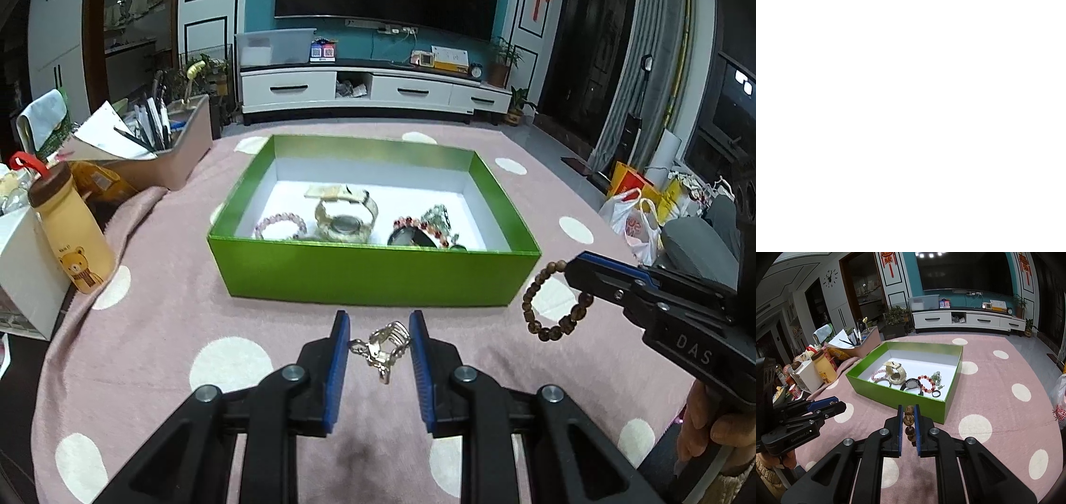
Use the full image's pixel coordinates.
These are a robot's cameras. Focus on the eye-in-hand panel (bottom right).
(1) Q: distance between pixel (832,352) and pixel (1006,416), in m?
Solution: 0.677 meters
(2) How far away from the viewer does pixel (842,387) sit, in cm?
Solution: 38.4 centimeters
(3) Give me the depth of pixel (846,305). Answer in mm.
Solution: 2070 millimeters
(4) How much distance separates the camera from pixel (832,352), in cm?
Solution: 47.1 centimeters
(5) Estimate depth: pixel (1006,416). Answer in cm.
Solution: 18.7 centimeters
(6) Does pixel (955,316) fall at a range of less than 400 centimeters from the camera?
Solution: yes
